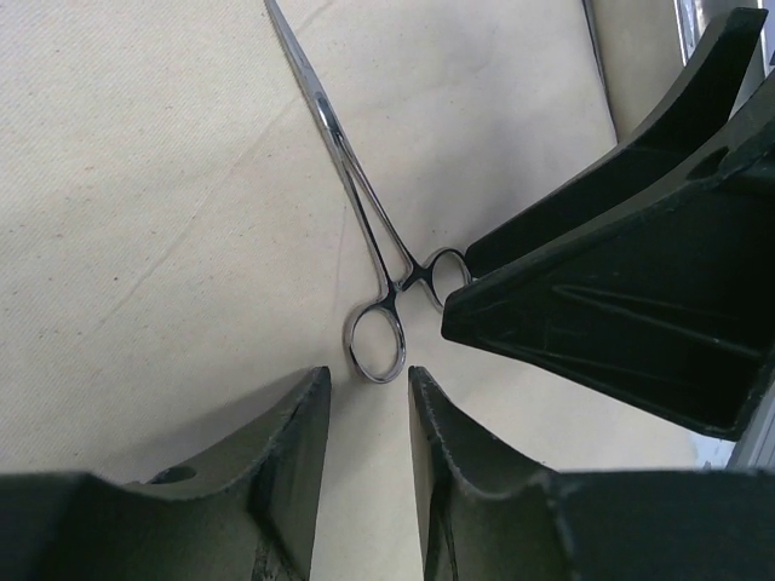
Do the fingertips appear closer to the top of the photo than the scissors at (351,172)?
no
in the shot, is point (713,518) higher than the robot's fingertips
no
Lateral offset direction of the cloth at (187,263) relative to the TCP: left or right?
left
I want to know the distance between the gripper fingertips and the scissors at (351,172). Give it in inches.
around 2.6 in
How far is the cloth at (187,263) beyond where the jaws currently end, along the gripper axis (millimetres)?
around 7 mm
